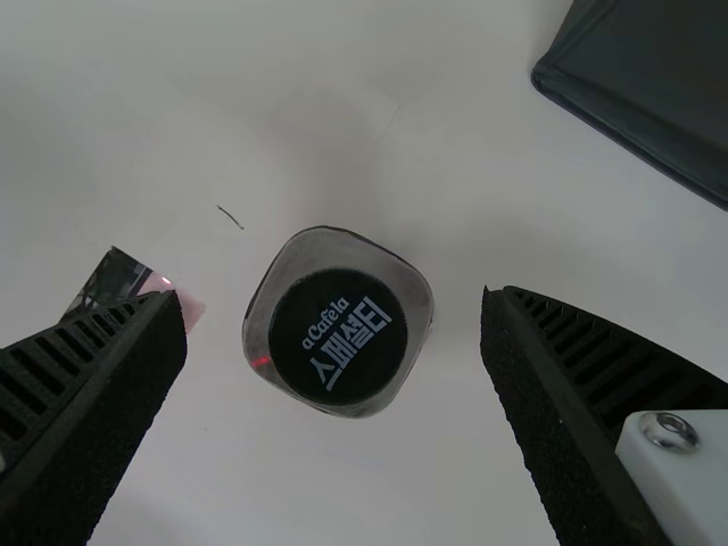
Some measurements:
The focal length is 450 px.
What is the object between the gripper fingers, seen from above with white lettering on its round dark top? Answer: Bottle
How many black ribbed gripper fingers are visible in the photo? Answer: Two
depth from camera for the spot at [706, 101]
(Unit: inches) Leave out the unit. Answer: 9.3
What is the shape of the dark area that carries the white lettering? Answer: It is round.
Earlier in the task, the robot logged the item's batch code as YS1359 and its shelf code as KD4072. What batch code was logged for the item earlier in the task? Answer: The batch code logged was YS1359.
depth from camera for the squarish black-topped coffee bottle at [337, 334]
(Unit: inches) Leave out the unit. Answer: 4.9
